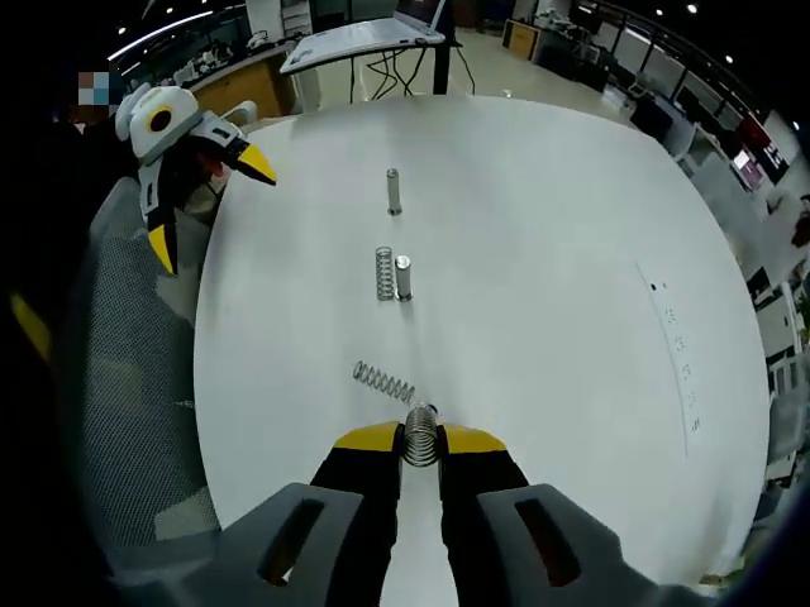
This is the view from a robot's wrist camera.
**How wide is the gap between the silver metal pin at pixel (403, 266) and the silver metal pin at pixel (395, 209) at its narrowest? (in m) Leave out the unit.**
0.093

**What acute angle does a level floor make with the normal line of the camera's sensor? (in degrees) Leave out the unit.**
67

